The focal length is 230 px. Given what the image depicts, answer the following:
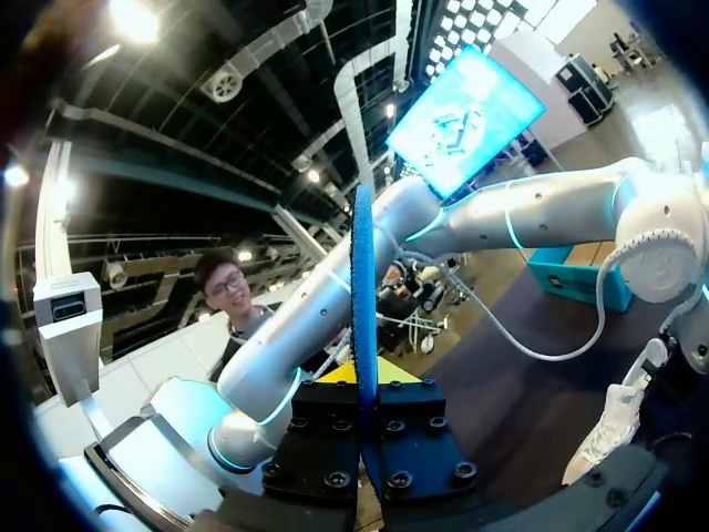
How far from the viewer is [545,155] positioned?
3797 mm

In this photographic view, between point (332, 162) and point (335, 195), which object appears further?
point (335, 195)

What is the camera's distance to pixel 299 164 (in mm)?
5267

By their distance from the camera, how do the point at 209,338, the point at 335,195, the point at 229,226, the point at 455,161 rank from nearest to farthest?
the point at 455,161, the point at 209,338, the point at 229,226, the point at 335,195

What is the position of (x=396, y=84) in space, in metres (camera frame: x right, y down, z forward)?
(0.691, -5.041, 4.747)

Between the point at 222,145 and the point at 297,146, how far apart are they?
82.53 inches

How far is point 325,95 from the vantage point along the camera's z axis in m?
4.033

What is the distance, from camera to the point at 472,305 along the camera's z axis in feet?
8.630

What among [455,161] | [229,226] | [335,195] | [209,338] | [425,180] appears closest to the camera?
[455,161]

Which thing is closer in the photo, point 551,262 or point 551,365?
point 551,365

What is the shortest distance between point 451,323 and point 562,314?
90.76 inches

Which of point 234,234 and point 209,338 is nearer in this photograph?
point 209,338

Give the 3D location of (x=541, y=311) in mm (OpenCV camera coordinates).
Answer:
(558, 128, 606)

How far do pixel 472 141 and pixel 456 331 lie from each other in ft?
6.455

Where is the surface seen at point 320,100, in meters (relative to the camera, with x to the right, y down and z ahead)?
(-1.104, -3.839, 4.084)

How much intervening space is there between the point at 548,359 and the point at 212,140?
5.048 metres

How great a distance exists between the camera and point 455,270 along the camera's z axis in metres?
3.978

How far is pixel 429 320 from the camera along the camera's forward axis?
3.105m

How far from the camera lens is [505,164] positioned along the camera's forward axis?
5552mm

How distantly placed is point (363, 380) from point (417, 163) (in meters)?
1.716

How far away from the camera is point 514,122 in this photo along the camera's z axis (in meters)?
1.025

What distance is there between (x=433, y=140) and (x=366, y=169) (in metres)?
5.952

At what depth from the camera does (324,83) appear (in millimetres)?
3693
